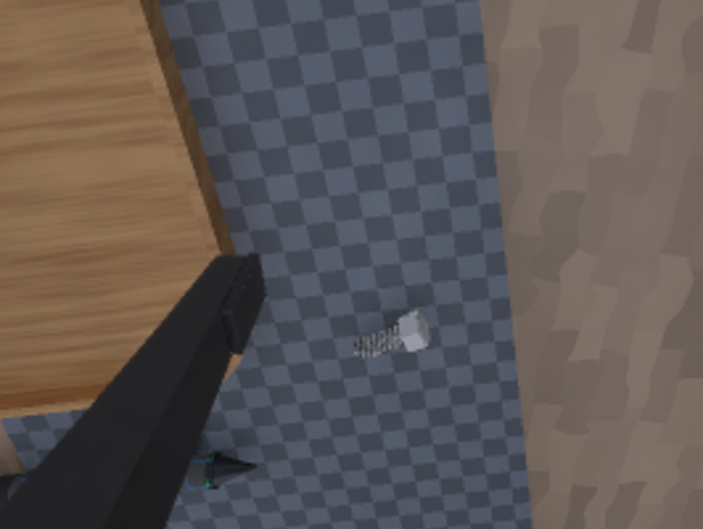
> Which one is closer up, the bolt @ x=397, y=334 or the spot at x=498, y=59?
Of the bolt @ x=397, y=334 and the spot at x=498, y=59, the shallower in depth is the spot at x=498, y=59.
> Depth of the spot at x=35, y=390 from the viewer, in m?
Measured from the camera, the spot at x=35, y=390 is 0.287 meters away.
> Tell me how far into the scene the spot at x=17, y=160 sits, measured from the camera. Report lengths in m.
The distance from the camera to the spot at x=17, y=160 is 0.226 meters.
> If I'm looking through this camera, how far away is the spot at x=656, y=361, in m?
The distance from the camera to the spot at x=656, y=361 is 0.253 meters.
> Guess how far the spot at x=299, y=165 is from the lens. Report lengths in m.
The estimated depth of the spot at x=299, y=165 from the camera is 0.218 meters.
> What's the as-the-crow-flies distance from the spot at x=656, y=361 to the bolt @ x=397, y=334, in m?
Measured point to point, the spot at x=656, y=361 and the bolt @ x=397, y=334 are 0.106 meters apart.
